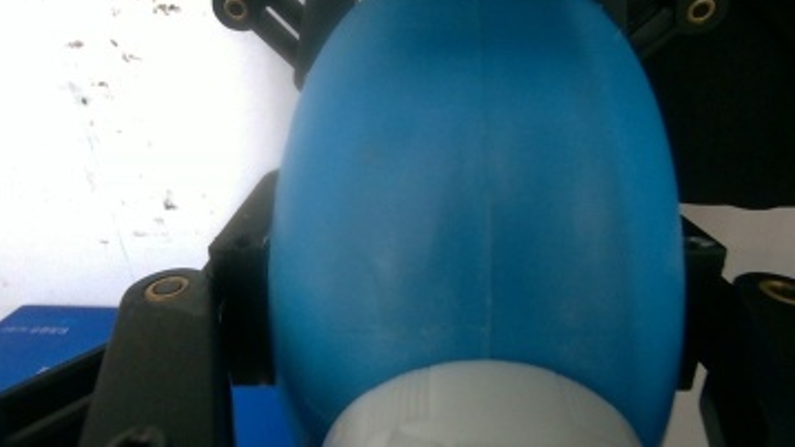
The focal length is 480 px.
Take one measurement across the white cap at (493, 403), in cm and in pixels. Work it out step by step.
True span ≈ 3.2 cm
Edges: (353, 403), (610, 403)
Span in the image = 610 - 353 = 257 px
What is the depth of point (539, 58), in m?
0.068
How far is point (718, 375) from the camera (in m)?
0.073
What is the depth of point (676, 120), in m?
0.360
